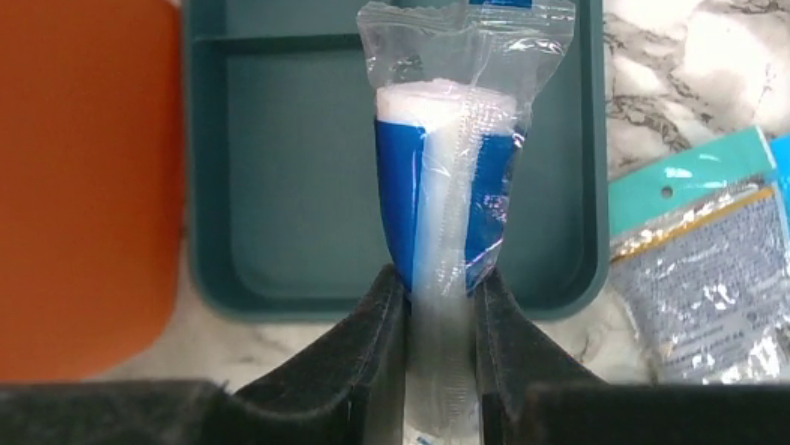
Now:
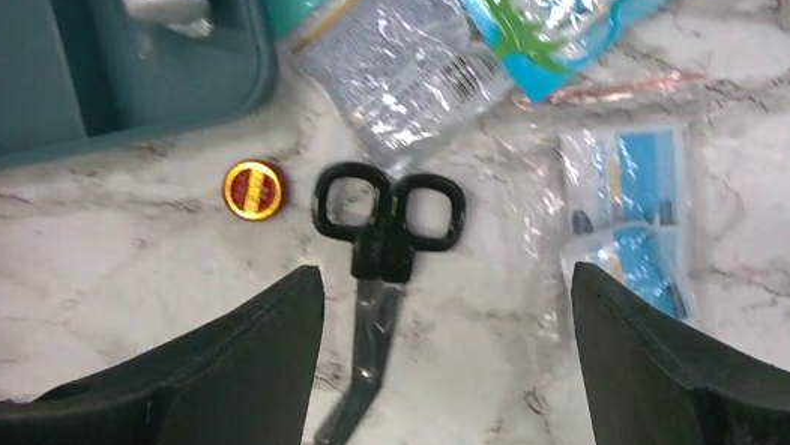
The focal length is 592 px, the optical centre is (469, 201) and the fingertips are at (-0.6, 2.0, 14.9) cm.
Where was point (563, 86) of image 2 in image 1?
out of view
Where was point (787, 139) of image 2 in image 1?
out of view
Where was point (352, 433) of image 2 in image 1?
out of view
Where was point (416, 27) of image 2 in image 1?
[750, 277]
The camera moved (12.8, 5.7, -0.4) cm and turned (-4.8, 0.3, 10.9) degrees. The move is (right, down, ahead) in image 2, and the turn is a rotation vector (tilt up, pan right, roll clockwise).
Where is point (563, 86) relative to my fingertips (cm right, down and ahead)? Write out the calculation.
Same point in image 1: out of view, so can't triangulate
Estimated depth ≈ 24.5 cm
Right of the camera = (x - centre x) · depth / focal length = (563 - 469) · 24.5 / 592 = 3.9 cm
Down from the camera = (y - centre y) · depth / focal length = (86 - 201) · 24.5 / 592 = -4.8 cm
From the fingertips = (right, down, depth) - fingertips = (3.9, -4.8, 24.5) - (-0.6, 2.0, 14.9) = (4.5, -6.8, 9.6) cm
If I closed now, would that point be between the fingertips? no
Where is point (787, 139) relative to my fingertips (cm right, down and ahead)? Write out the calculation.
Same point in image 1: out of view, so can't triangulate
Estimated depth ≈ 24.6 cm
Right of the camera ≈ 13.4 cm
Down from the camera ≈ -2.6 cm
From the fingertips = (right, down, depth) - fingertips = (13.4, -2.6, 24.6) - (-0.6, 2.0, 14.9) = (14.0, -4.6, 9.7) cm
If I closed now, would that point be between the fingertips? no
